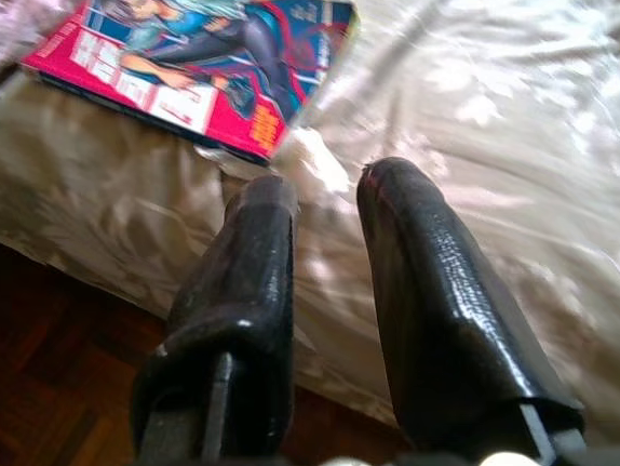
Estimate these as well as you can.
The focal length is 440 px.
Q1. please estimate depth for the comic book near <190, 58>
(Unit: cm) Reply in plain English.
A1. The camera sees the comic book near <190, 58> at a depth of 31.0 centimetres.

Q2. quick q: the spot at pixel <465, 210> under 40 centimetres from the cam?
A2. yes

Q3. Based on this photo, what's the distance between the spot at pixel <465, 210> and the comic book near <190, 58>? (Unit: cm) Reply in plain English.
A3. The comic book near <190, 58> lies at a distance from the spot at pixel <465, 210> of about 21.8 centimetres.

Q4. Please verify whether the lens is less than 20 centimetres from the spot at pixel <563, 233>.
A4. no

